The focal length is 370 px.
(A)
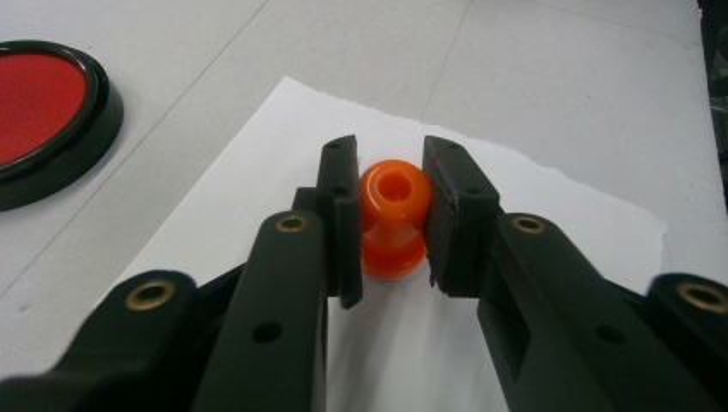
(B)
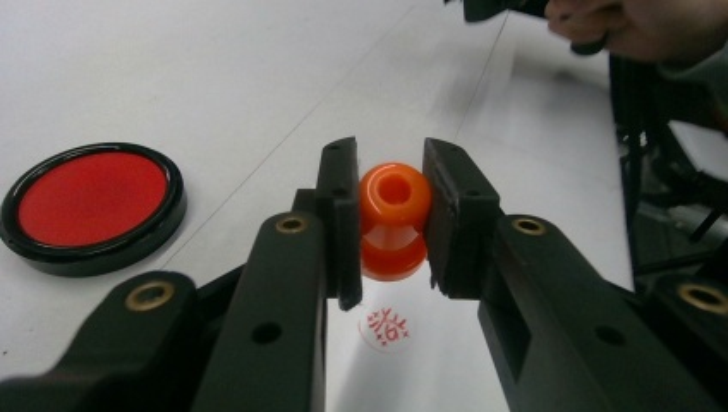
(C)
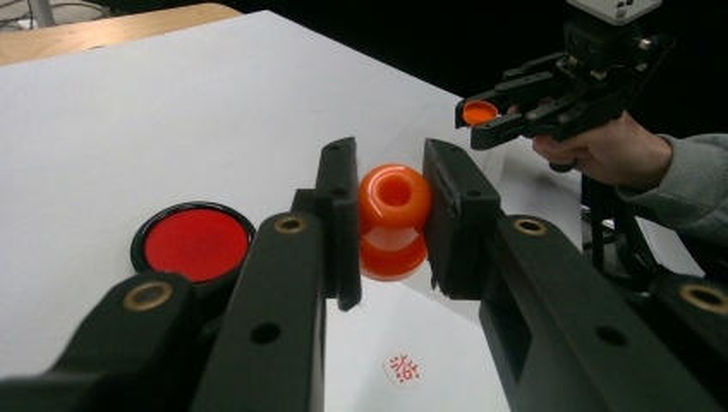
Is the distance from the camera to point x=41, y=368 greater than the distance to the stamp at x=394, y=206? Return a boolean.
true
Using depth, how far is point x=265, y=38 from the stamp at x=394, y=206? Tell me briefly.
They're about 18.7 inches apart.
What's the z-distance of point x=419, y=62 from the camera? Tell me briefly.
31.0 inches or so.
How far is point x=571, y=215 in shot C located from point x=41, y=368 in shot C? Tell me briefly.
About 16.0 inches apart.
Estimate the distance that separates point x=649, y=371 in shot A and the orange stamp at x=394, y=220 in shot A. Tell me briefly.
I'd say 2.3 inches.
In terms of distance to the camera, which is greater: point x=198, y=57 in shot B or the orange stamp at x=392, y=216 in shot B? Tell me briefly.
Point x=198, y=57 in shot B.
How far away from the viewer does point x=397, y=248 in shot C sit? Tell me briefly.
That's 3.9 inches.
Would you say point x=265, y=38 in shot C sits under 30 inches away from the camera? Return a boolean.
true
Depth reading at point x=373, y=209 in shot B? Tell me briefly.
Looks like 3.7 inches.
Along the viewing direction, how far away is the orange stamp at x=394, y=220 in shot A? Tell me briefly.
I'd estimate 3.6 inches.
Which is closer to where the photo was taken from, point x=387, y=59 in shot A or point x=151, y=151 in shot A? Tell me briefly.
Looks like point x=151, y=151 in shot A.
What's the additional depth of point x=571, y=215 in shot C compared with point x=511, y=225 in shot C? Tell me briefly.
Just about 11.6 inches.
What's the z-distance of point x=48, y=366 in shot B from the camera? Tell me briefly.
About 4.9 inches from the camera.
